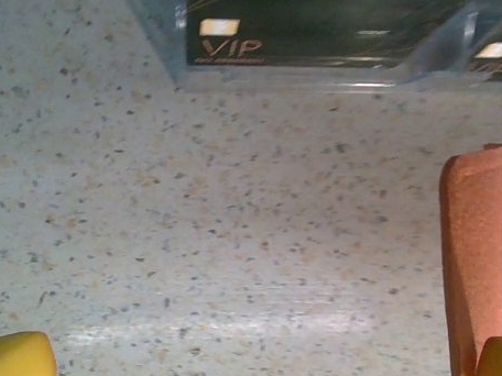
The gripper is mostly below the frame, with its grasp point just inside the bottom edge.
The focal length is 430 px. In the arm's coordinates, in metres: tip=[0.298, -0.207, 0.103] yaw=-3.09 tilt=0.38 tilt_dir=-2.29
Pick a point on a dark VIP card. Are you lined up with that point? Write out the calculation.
Dark VIP card: at (250, 18)
Where the gripper would land: (208, 243)
Offset right in the image ≈ 0.009 m
Offset up in the image ≈ 0.081 m
Image right, in the arm's axes = (cos(yaw), sin(yaw)) = (cos(-3.09), sin(-3.09)) = (-0.999, -0.052)
Image up, in the arm's axes = (-sin(yaw), cos(yaw)) = (0.052, -0.999)
Move = offset right × image right + offset up × image up = 0.009 × (-0.999, -0.052) + 0.081 × (0.052, -0.999) = (-0.005, -0.081) m
New position = tip + move = (0.298, -0.207) + (-0.005, -0.081) = (0.293, -0.288) m
Length of the move = √((-0.005)² + (-0.081)²) = 0.081 m
Lined up (within 0.02 m)? 0.081 ≥ 0.02, so no
